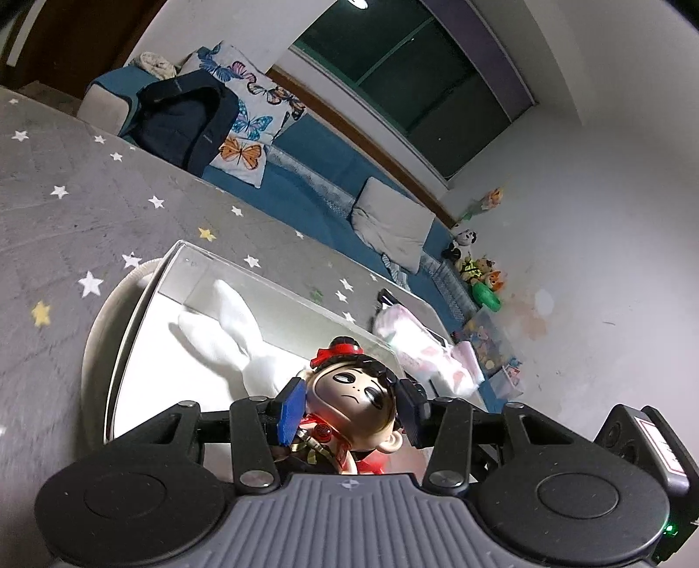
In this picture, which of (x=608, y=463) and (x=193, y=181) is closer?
(x=608, y=463)

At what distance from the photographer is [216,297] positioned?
0.893 ft

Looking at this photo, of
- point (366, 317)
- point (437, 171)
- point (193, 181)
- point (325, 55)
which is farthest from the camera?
point (437, 171)

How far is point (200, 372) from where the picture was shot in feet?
0.84

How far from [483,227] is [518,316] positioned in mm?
846

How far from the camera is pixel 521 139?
2.44m

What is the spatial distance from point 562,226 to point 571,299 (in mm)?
573

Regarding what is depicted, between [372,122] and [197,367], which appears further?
[372,122]

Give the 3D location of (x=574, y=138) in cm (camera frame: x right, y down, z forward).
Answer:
(190.9, -143.9, 203.6)

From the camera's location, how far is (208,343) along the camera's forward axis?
0.26 meters

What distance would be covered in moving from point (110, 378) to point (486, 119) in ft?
10.77

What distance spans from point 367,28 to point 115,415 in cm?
267.4

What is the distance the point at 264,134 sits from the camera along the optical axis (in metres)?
1.36

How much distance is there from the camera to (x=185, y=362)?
0.821 feet

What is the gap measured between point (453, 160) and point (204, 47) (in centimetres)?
240.7

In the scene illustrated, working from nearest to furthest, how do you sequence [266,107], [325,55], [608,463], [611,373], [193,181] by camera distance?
[608,463] < [193,181] < [266,107] < [611,373] < [325,55]

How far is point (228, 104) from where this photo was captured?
3.073ft

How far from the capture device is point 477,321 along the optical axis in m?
2.03

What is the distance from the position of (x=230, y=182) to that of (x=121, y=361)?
1289 millimetres

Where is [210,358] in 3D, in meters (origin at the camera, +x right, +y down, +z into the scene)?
(-0.125, 0.047, 0.260)

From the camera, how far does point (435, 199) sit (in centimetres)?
273.3

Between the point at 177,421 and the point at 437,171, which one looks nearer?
the point at 177,421

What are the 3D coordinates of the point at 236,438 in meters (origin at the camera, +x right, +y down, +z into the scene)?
(-0.030, 0.034, 0.074)
